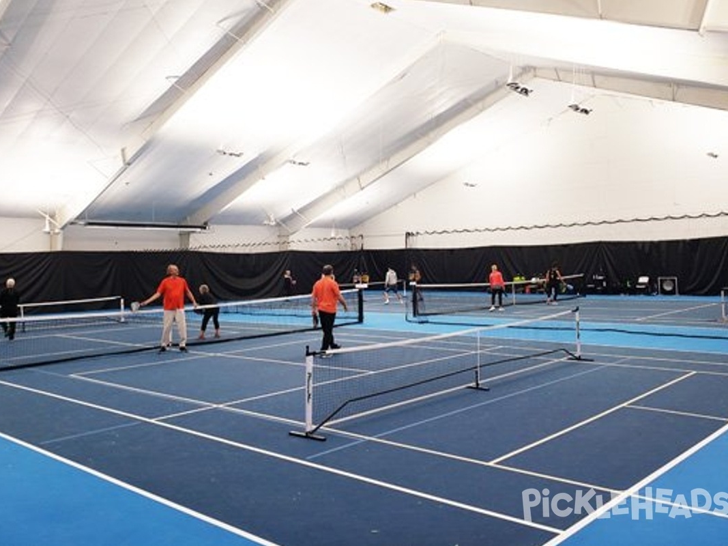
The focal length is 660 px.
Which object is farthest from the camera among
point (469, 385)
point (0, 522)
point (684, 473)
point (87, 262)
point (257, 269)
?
point (257, 269)

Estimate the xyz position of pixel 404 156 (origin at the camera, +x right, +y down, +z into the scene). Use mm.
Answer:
(1992, -5668, 32117)

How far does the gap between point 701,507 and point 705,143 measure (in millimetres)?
28194

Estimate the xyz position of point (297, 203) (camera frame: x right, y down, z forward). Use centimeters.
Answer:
(-345, -361, 3431)

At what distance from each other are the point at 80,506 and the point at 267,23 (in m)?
15.4

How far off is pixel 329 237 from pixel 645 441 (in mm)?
34944

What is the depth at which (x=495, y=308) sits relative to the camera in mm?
24383

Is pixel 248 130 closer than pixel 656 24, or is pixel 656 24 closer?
pixel 656 24

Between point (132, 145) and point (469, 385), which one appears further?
point (132, 145)

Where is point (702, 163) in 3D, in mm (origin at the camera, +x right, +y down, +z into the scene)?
(15066, -4876, 29495)

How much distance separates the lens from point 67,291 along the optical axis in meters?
26.9

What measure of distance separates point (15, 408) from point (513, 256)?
97.2 feet

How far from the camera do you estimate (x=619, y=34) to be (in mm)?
12624

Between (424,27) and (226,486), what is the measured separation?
1766 cm

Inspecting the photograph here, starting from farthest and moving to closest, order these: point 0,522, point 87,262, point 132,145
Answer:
1. point 87,262
2. point 132,145
3. point 0,522

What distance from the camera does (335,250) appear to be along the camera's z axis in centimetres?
4183

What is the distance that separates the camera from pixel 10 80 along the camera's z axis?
55.7ft

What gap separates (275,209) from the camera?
113ft

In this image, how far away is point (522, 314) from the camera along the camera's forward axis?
22.0 m

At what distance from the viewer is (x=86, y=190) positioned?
80.6 feet

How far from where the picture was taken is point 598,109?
32.4 m

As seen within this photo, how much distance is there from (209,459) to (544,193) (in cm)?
3063

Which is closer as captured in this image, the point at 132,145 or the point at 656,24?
the point at 656,24
